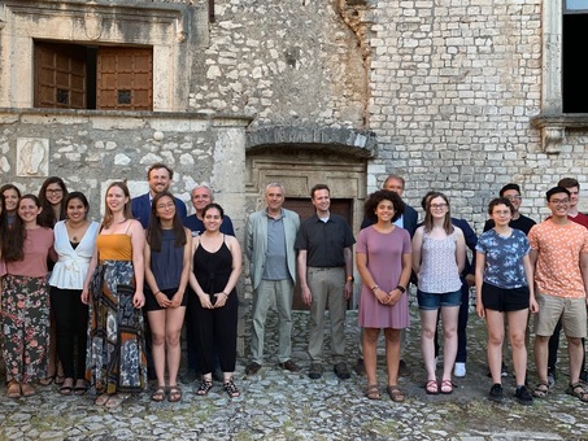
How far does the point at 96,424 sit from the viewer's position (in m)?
4.00

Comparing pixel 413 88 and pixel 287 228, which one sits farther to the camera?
pixel 413 88

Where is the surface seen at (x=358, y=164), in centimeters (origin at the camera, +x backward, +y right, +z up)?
(-962, 110, 95)

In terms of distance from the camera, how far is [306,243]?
17.0 ft

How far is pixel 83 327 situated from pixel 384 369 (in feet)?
8.94

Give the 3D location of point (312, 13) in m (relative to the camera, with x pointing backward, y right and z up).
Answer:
(-9.58, 0.31, 3.49)

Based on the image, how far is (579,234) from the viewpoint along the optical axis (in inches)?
185

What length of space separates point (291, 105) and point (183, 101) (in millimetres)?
1790

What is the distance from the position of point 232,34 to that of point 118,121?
4.50 metres

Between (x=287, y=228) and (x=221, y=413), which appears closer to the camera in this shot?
(x=221, y=413)

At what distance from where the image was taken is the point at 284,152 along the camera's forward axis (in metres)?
9.44

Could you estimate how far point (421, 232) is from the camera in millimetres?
4868

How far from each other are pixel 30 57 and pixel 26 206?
572 cm

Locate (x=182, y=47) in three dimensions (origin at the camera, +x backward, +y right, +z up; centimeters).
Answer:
(-943, -185, 287)

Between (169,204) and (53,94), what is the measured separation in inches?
249

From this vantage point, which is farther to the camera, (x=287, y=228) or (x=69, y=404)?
(x=287, y=228)

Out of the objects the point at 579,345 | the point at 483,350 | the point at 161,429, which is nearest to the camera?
the point at 161,429

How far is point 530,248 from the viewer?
185 inches

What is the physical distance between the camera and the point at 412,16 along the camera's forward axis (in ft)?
30.6

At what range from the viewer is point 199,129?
18.4 feet

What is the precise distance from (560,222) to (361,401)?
7.32 ft

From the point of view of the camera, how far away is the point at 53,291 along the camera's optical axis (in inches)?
177

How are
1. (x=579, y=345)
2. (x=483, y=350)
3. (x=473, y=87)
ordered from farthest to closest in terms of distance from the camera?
(x=473, y=87) > (x=483, y=350) > (x=579, y=345)
